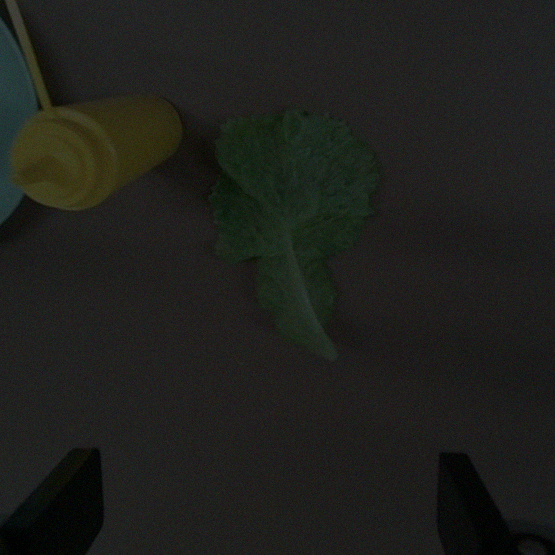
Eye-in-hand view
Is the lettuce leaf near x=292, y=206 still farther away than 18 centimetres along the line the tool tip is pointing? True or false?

True.

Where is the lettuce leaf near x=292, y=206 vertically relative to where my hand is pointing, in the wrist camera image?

Approximately 6.8 centimetres up.

